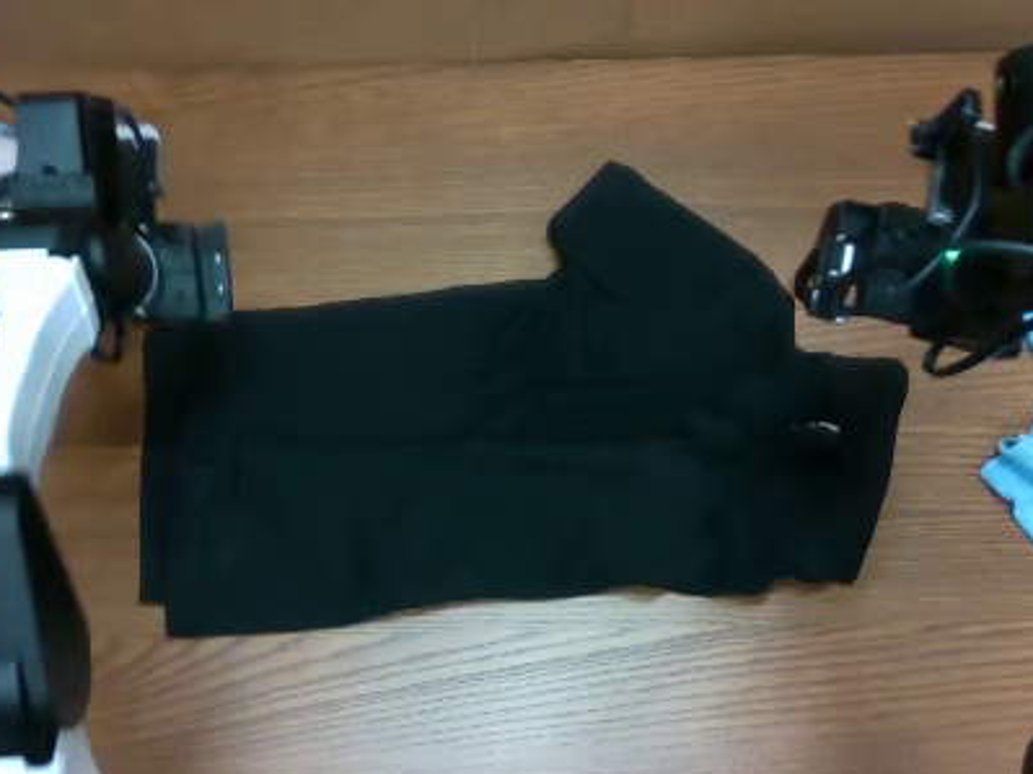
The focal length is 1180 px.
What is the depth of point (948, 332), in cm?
67.7
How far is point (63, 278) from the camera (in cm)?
59.8
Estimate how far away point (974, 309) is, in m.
0.634
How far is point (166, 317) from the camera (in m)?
0.813
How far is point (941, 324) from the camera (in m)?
0.675
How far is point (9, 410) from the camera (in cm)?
52.4
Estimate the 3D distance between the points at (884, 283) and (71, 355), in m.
0.445
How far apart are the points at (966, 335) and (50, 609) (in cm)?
51.6
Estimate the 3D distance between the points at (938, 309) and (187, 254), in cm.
48.0
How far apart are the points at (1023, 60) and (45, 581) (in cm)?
52.4
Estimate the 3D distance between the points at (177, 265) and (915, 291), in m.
0.474
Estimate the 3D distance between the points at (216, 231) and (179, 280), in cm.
4.9
